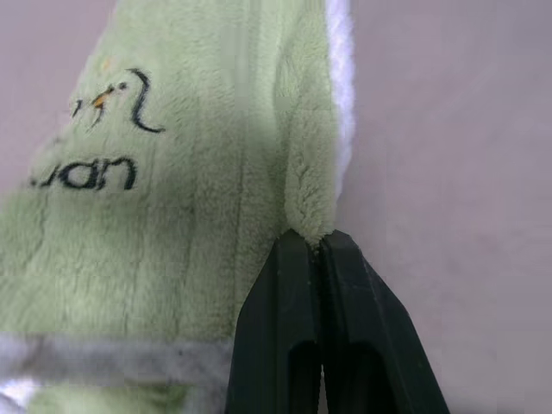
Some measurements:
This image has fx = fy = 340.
> Is the spot at (153, 196) or the spot at (47, 141) the nearer one? Reply in plain English.
The spot at (153, 196), it seems.
> In this picture, how far from the camera is the spot at (286, 48)? Roughly is fine. Reply in plain English.
Estimated at 5 inches.
> Which one is closer to the lens, the spot at (235, 53) or the spot at (81, 378), in this image? Reply in plain English.
The spot at (81, 378) is closer to the camera.
> Depth of the spot at (275, 182) from the viewer? Roughly is fine. Reply in plain English.
The spot at (275, 182) sits about 4 inches away.
> Quick check: how far is the spot at (81, 378) from the spot at (286, 48)? Roughly is fine. Reply in plain English.
I get 5 inches.
> camera to the spot at (548, 249) distance pls
Roughly is fine. Reply in plain English.
It's 4 inches away.
